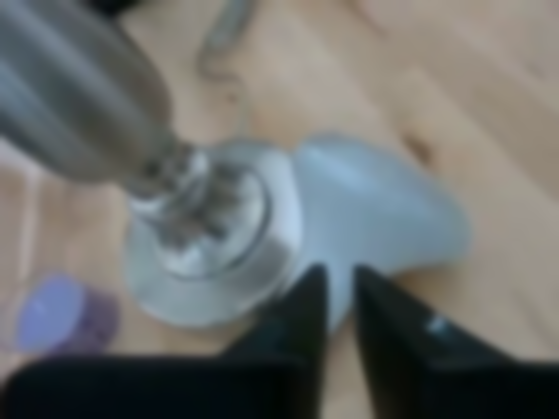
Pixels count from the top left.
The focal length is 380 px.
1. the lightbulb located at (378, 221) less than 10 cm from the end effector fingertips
yes
